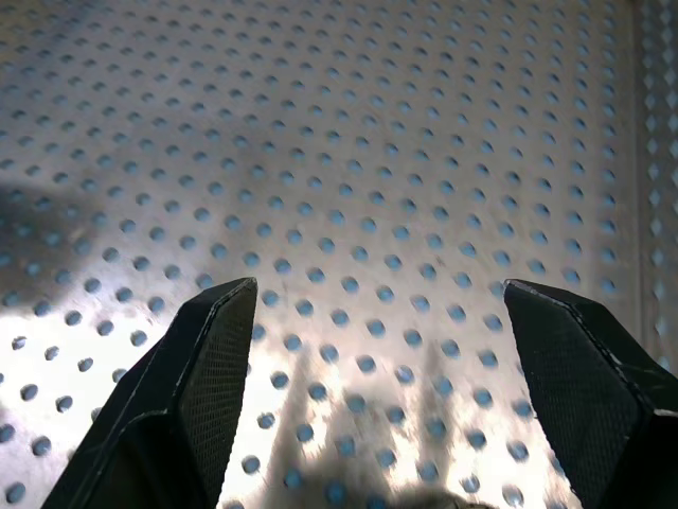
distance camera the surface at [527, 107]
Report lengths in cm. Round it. 23 cm
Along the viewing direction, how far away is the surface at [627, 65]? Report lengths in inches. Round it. 10 in
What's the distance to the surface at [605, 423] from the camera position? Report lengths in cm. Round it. 6 cm
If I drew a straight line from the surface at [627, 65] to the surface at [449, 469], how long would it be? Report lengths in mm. 261 mm
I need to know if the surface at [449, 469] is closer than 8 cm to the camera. no
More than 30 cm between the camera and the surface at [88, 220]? no
